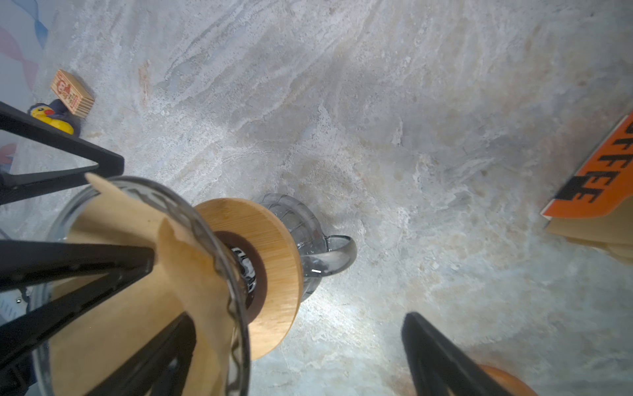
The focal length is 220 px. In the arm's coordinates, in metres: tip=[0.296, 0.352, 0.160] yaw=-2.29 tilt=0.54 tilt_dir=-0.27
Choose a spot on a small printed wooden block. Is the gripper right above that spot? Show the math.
Small printed wooden block: pixel (67, 87)
Going straight down, the gripper lands at: (332, 250)
Offset right in the image ≈ -0.361 m
Offset up in the image ≈ 0.197 m
Image right, in the arm's axes = (cos(yaw), sin(yaw)) = (cos(-2.29), sin(-2.29)) = (-0.659, -0.752)
Image up, in the arm's axes = (-sin(yaw), cos(yaw)) = (0.752, -0.659)
Move = offset right · image right + offset up · image up = -0.361 · (-0.659, -0.752) + 0.197 · (0.752, -0.659) = (0.386, 0.142) m
Goal = tip + move = (0.296, 0.352) + (0.386, 0.142) = (0.682, 0.494) m
Length of the move = √(0.386² + 0.142²) = 0.411 m
Lined up (within 0.02 m)? 0.411 ≥ 0.02, so no
